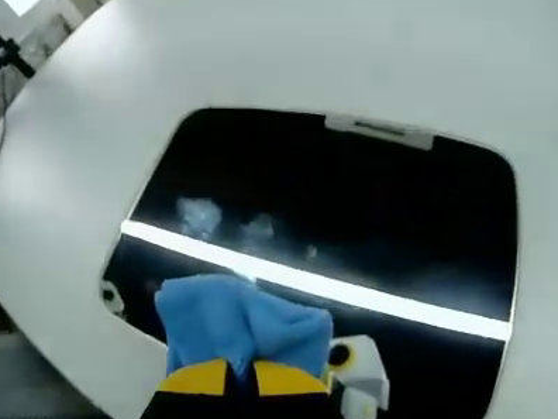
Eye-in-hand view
- estimated 3D distance, the bunched blue cleaning cloth near (240, 320) to the point at (52, 177): 256mm
- viewer distance to the point at (83, 343): 147mm
- viewer distance to the point at (402, 99): 185mm
- deeper of the bunched blue cleaning cloth near (240, 320) and the point at (52, 177): The point at (52, 177)
